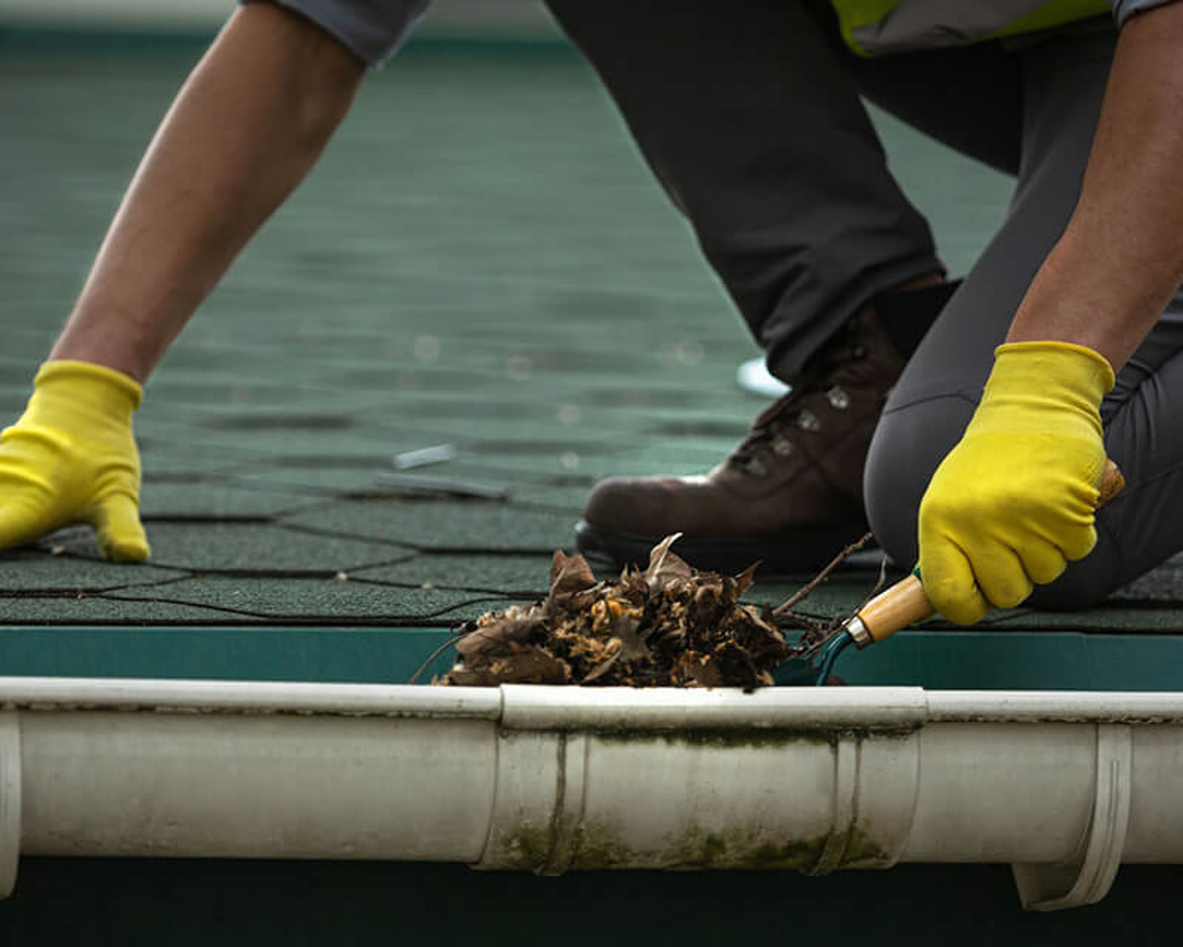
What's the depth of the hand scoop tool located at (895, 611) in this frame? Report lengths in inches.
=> 51.8 inches
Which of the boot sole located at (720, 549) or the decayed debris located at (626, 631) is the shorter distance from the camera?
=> The decayed debris
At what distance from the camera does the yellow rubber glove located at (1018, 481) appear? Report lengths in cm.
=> 134.6 centimetres
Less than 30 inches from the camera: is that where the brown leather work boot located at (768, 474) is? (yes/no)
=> No
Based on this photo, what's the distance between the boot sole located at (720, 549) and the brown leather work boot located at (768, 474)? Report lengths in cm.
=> 6.5 centimetres
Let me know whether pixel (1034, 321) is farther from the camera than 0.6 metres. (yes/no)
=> Yes
